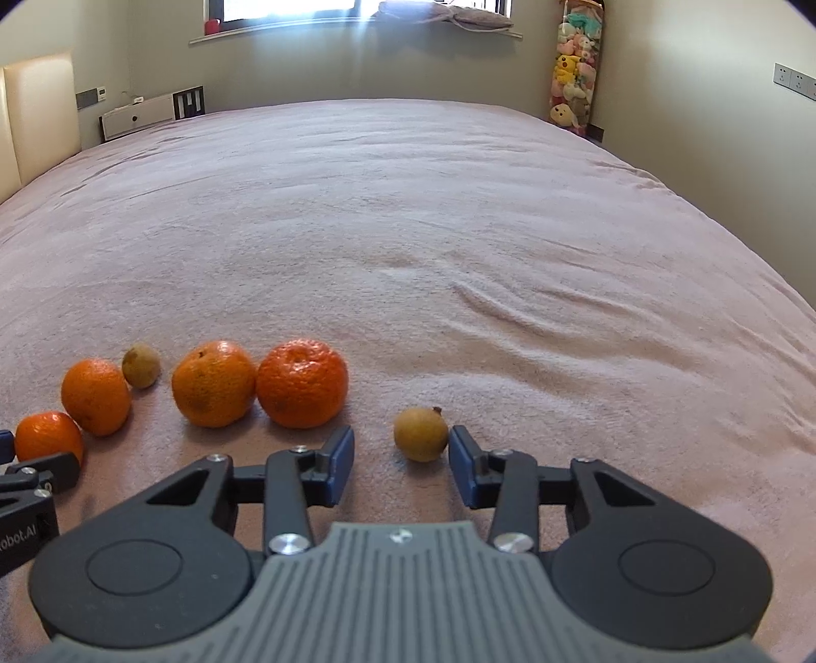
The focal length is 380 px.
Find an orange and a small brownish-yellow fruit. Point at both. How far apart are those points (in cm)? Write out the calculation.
Orange: pixel (301, 378), depth ≈ 17.4 cm
Small brownish-yellow fruit: pixel (421, 429), depth ≈ 15.5 cm
Difference in the image plane ≈ 5.8 cm
Depth difference = 17.4 - 15.5 = 1.9 cm
Straight-line distance = √(difference in the image plane² + depth difference²) = √(5.8² + 1.9²) = 6.1 cm
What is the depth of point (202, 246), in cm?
33.6
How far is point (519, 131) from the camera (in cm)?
84.8
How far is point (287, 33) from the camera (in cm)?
151.8
